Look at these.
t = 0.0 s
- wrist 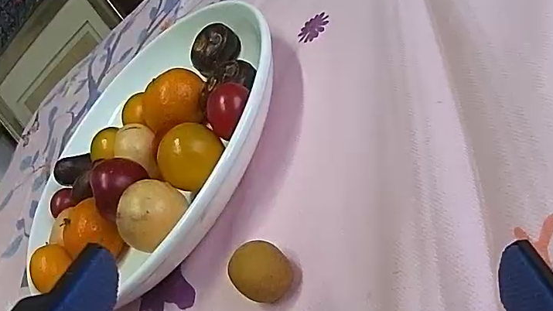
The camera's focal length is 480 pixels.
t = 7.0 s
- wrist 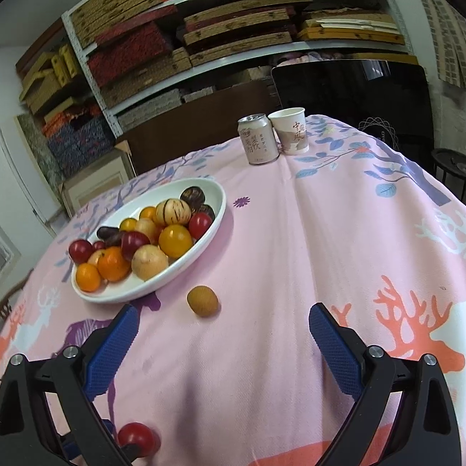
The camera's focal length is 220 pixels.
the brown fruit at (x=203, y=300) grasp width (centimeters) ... 2.5
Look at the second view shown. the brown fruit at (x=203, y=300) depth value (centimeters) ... 18.4
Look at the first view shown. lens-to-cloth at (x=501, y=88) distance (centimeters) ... 18.0
